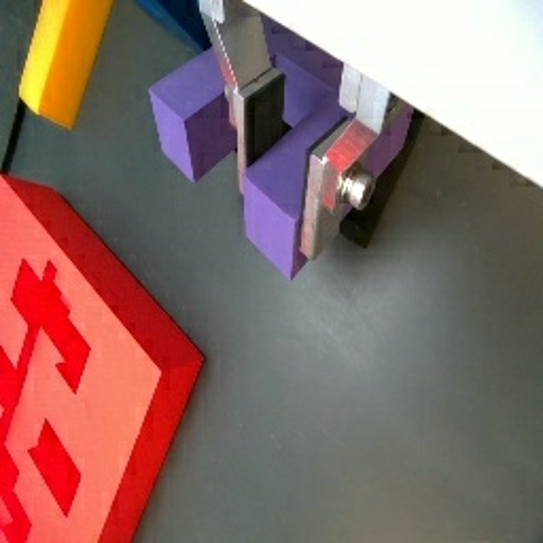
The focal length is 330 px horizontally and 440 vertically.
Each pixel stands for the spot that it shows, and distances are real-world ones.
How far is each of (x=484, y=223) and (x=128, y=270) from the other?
0.912 ft

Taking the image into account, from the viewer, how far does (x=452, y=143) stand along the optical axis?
0.652ft

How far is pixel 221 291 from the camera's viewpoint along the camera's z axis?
0.264 metres

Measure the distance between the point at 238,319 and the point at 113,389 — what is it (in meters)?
0.098

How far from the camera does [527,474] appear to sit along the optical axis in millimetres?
180

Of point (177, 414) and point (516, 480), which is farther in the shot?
point (177, 414)

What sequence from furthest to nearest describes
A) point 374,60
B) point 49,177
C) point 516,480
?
point 49,177, point 516,480, point 374,60

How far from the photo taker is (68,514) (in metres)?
0.258

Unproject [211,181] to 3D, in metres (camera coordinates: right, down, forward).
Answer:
(-0.044, -0.057, 0.271)

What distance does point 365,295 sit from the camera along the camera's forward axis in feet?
0.717

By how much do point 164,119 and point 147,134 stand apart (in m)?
0.133

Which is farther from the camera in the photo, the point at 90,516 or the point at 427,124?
the point at 90,516

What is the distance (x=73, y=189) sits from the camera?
341 millimetres

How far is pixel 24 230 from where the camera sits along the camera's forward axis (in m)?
0.286

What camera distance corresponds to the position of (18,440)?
301 mm

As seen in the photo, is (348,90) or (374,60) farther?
(348,90)

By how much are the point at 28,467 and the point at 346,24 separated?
34.3cm

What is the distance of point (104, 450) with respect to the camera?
24.2cm

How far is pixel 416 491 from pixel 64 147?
0.394 metres

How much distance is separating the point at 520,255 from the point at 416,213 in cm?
5.7

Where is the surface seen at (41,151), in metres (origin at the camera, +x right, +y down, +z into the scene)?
(-0.249, -0.102, 0.366)

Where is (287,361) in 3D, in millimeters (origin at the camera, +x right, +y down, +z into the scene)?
(16, 48, 240)

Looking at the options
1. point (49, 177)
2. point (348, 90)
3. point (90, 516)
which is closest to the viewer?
point (348, 90)
